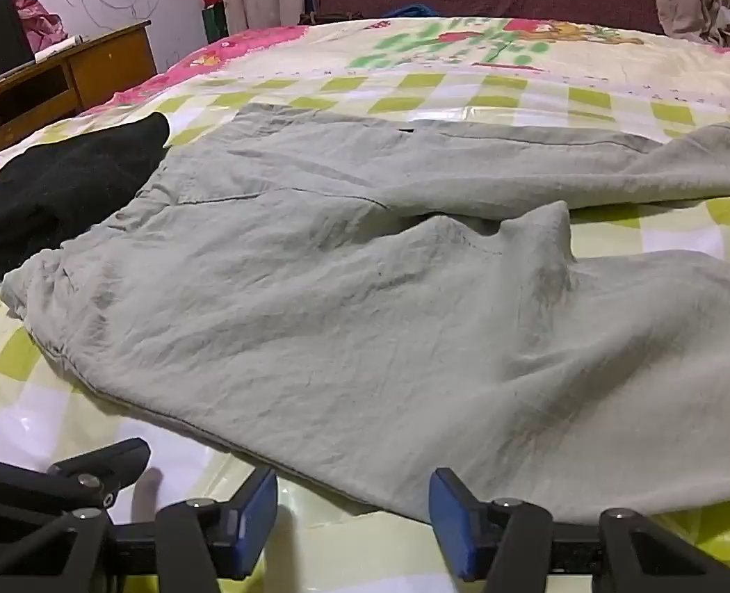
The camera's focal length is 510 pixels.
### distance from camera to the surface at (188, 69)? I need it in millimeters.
~1147 mm

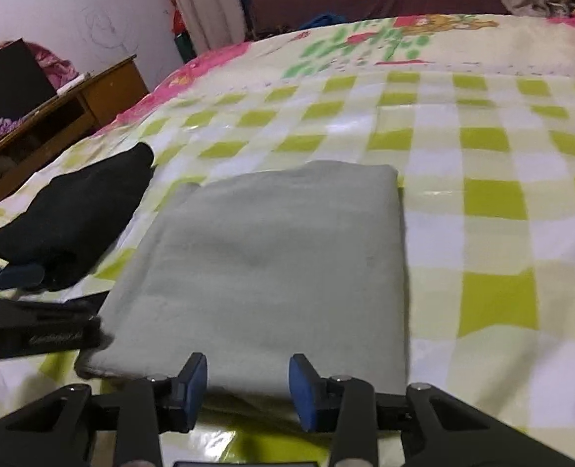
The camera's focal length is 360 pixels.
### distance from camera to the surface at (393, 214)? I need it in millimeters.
~262 mm

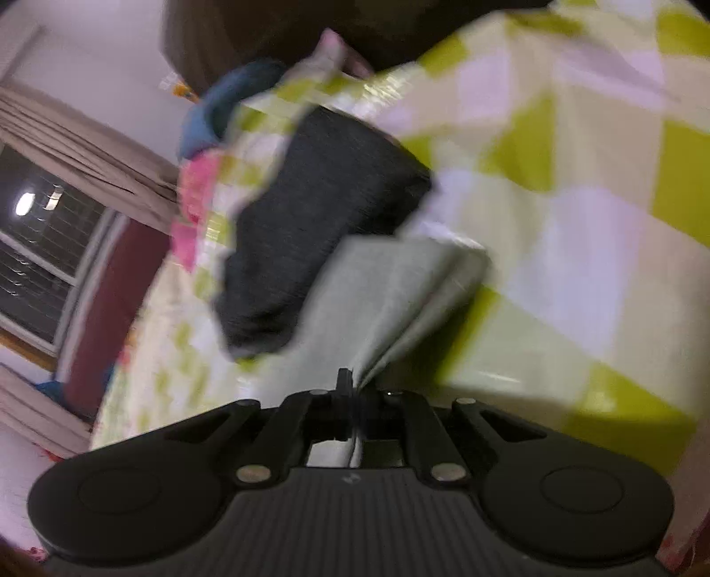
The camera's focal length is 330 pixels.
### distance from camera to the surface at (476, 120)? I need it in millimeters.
~185 mm

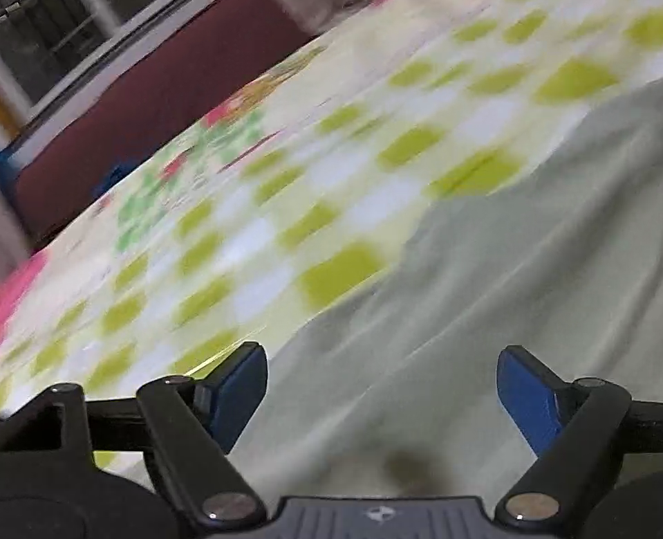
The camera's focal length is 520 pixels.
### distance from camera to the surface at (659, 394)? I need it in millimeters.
~146 mm

